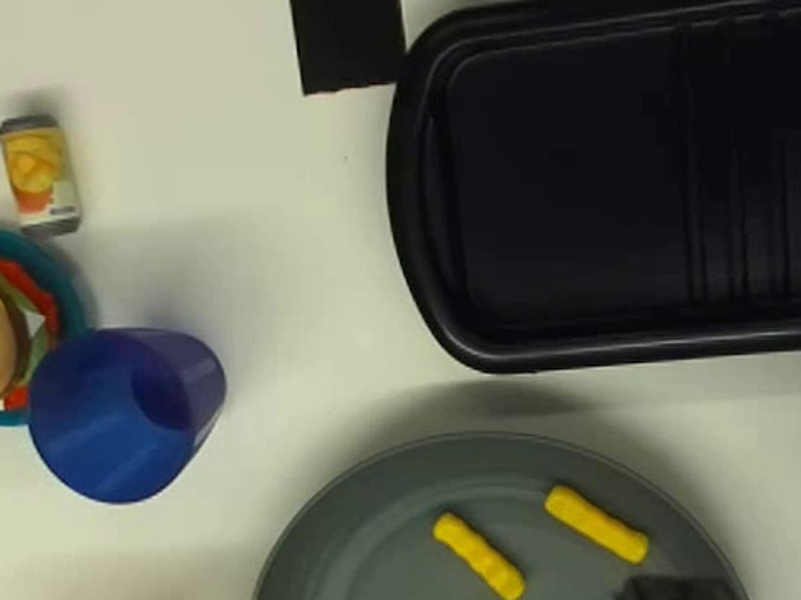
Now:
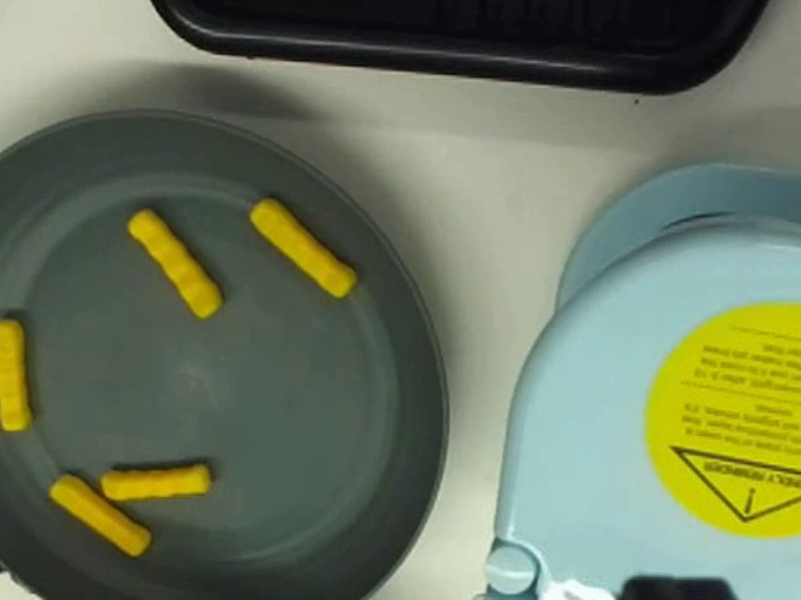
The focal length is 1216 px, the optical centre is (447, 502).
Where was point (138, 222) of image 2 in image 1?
[442, 526]
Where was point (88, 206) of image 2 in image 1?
[393, 519]
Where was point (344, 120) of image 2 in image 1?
[615, 405]
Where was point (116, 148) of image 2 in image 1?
[417, 468]
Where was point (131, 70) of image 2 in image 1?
[418, 396]
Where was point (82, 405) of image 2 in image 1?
out of view
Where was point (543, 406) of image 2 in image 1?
out of view
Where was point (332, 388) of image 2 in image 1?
out of view
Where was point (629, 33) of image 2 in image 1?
out of view
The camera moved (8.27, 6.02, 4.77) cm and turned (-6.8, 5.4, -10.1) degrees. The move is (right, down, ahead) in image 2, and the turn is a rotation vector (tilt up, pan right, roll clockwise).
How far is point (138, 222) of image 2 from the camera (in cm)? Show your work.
Same point in image 1: (442, 526)
Lens distortion: small
Corrected for the turn = (442, 526) rotated by (6.8, -5.4, 10.1) degrees = (336, 370)
Disparity in x = 336 - 138 = 198 px
Pixels from centre = 336 - 447 = -111 px
Depth = (focal length · move right - pixels from centre · move ahead) / disparity = (1216 · 8.27 - (-111) · 4.77) / 198 = (10056.32 - (-529.47)) / 198 = 10585.79 / 198 = 53.5 cm
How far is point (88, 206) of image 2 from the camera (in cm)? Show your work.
Same point in image 1: (393, 519)
Lens distortion: small
Corrected for the turn = (393, 519) rotated by (6.8, -5.4, 10.1) degrees = (288, 354)
Disparity in x = 288 - 88 = 200 px
Pixels from centre = 288 - 447 = -159 px
Depth = (focal length · move right - pixels from centre · move ahead) / disparity = (1216 · 8.27 - (-159) · 4.77) / 200 = (10056.32 - (-758.43)) / 200 = 10814.75 / 200 = 54.1 cm
